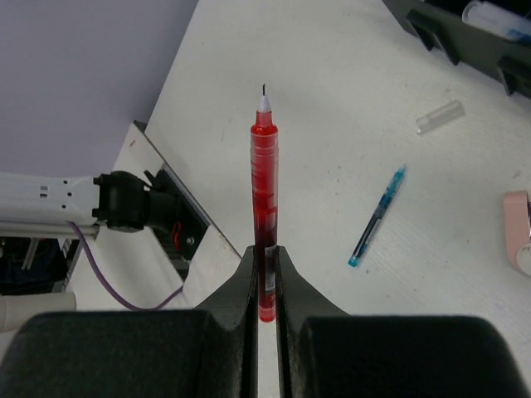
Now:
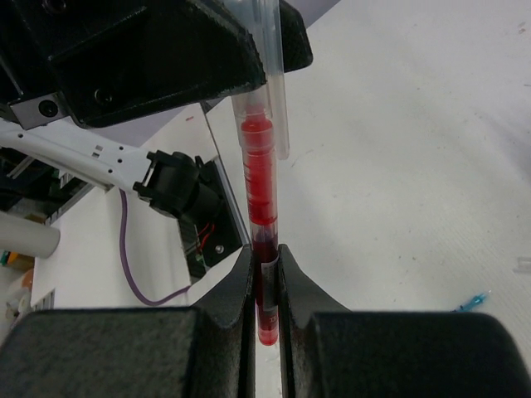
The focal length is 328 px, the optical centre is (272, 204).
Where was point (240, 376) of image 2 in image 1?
on the gripper
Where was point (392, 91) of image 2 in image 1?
[274, 31]
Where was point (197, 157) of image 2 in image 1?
[145, 172]
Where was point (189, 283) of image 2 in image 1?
[182, 283]
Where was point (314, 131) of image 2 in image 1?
[228, 100]
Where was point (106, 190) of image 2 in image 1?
[94, 239]
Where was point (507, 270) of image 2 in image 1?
[413, 136]
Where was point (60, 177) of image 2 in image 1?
[62, 248]
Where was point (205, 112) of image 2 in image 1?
[143, 131]
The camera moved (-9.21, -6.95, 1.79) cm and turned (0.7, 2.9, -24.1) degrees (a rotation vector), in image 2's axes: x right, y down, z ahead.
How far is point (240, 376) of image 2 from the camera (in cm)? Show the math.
Same point in image 1: it moves with the camera, so can't triangulate
Depth ≈ 6.3 cm
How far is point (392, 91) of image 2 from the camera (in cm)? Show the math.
Same point in image 1: (274, 31)
Lens distortion: small
Without the rotation = (274, 31) rotated by (-0.7, -2.9, 24.1) degrees = (327, 49)
Disparity in x = 327 − 392 = -65 px
Pixels from centre = 327 − 272 = 55 px
Depth = (focal length × move right − pixels from centre × move ahead) ÷ disparity = (328 × (-9.21) − 55 × 1.79) ÷ (-65) = (-3020.88 − 98.45) ÷ (-65) = -3119.33 ÷ (-65) = 48.0 cm
